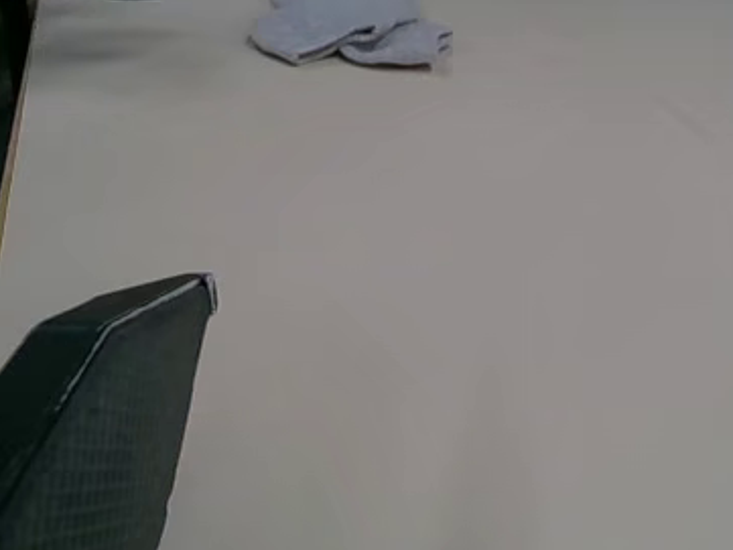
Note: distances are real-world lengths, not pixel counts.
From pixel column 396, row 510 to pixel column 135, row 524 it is 15 cm.
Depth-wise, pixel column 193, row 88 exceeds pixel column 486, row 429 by 21 cm.
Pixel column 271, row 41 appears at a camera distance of 53 cm.
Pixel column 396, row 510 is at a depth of 22 cm.
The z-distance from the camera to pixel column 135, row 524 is 8 cm.
